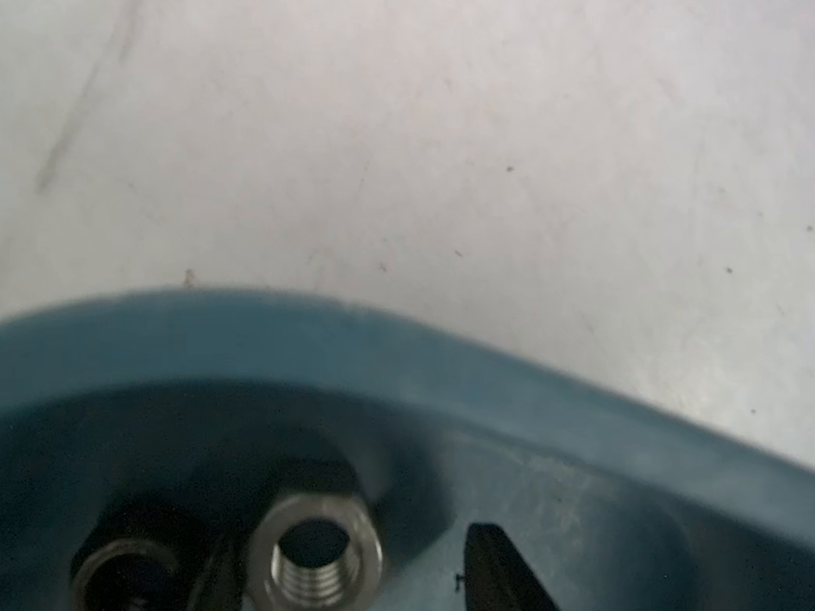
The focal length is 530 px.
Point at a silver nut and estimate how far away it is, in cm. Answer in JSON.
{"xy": [314, 564], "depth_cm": 9.8}
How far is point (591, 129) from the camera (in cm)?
10.2
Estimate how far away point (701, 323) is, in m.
0.11
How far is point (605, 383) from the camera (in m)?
0.11
